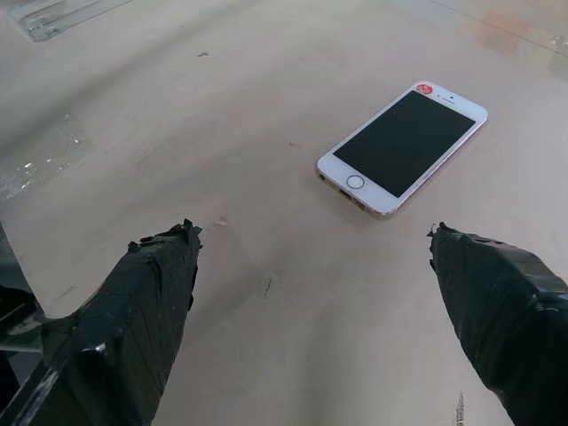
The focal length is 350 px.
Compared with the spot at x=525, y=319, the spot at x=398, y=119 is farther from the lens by 17 centimeters.
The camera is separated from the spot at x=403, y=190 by 20 centimeters.
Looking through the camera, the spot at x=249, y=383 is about 15 centimeters away.
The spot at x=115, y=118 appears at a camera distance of 25 centimeters.
